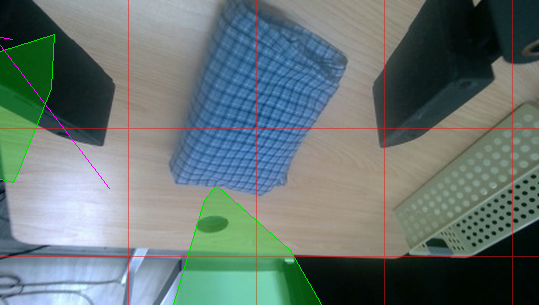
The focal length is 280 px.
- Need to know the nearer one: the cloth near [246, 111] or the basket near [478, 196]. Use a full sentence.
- Looking at the cloth near [246, 111] and the basket near [478, 196], what sits nearer the lens is the cloth.
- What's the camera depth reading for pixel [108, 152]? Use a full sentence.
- The distance between the lens and pixel [108, 152] is 29.8 cm.
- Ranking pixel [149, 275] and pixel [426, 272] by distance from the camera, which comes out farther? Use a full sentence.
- Comparing pixel [149, 275] with pixel [426, 272], the object at greater depth is pixel [149, 275].
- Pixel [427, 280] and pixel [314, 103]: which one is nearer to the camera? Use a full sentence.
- Comparing how far pixel [427, 280] and pixel [314, 103] are from the camera, the nearer is pixel [314, 103].
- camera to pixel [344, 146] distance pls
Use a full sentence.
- From the viewpoint of this photo, pixel [344, 146] is 37.2 cm away.
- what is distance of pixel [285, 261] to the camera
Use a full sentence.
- The estimated depth of pixel [285, 261] from the camera is 201.5 cm.
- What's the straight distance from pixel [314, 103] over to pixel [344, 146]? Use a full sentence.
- From pixel [314, 103] to pixel [344, 146] it is 11.2 cm.
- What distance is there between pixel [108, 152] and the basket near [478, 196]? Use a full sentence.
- The estimated distance from the basket near [478, 196] to pixel [108, 152] is 49.8 cm.
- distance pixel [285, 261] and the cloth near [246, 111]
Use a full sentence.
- The estimated distance from the cloth near [246, 111] to pixel [285, 261] is 194.9 cm.
